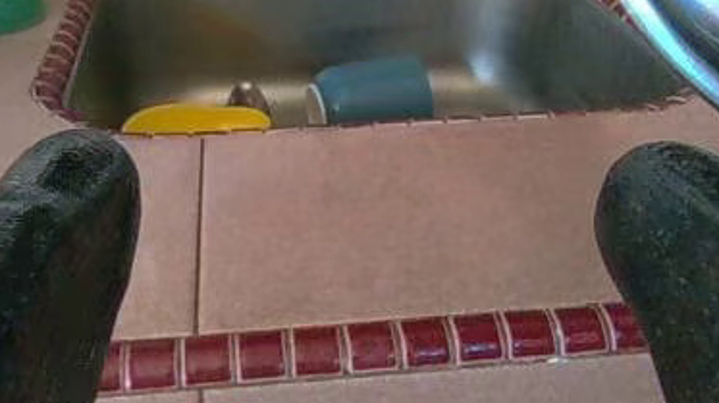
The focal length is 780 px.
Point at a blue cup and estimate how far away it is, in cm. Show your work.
Pixel: (371, 87)
Edges: (315, 96), (428, 86)
Span in pixels = √((428 − 315)² + (96 − 86)²) = 113 px
Real span ≈ 9.5 cm
Distance from the camera = focal length × real span ÷ span in pixels = 780 × 9.5 ÷ 113 = 65.6 cm
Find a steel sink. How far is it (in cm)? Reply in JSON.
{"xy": [367, 29], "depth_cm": 72.8}
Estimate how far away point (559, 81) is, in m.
0.66
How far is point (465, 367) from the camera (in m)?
0.27
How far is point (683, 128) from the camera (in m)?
0.41
